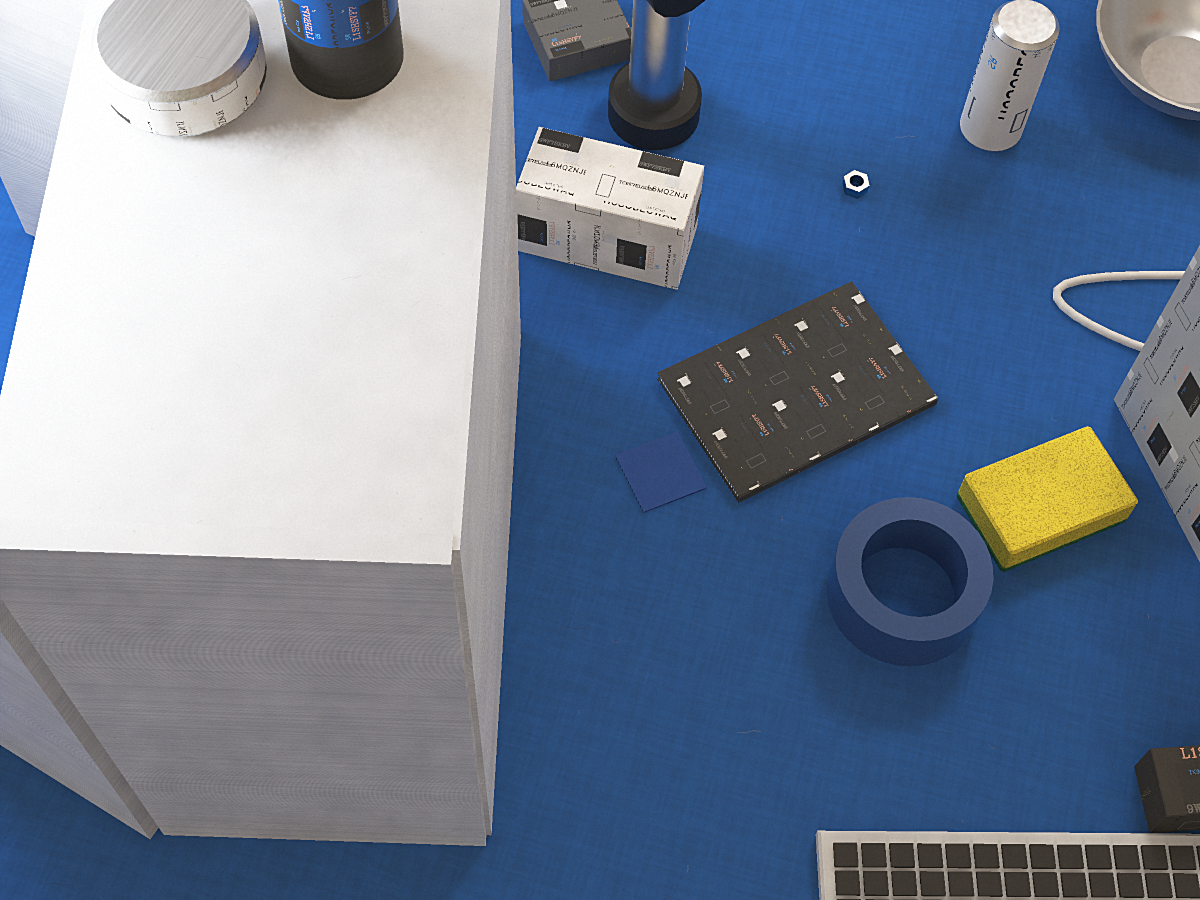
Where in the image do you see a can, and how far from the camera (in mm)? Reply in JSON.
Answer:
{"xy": [1008, 74], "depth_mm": 1401}

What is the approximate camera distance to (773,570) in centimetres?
130.0

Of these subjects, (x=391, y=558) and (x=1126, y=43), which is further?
(x=1126, y=43)

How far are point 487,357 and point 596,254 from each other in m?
0.463

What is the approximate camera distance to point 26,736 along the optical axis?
1.117 meters

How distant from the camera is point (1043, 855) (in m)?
1.186

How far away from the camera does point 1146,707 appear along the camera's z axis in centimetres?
125.6

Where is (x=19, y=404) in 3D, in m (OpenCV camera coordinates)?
(-0.273, -0.021, 0.829)

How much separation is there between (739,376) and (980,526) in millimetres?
217

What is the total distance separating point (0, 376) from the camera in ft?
4.474

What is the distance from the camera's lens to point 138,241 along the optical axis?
2.869 ft

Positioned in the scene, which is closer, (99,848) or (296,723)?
(296,723)

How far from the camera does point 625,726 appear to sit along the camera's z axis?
1240mm

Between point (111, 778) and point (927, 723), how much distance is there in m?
0.557

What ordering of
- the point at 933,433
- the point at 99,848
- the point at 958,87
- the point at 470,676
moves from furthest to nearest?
the point at 958,87 → the point at 933,433 → the point at 99,848 → the point at 470,676

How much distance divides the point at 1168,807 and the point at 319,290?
68.5cm

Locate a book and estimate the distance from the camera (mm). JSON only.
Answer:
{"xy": [796, 390], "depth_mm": 1363}

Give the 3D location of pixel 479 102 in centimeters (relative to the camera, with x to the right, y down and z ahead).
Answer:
(-6.3, -18.2, 92.1)

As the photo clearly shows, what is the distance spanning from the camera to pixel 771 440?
4.400 ft
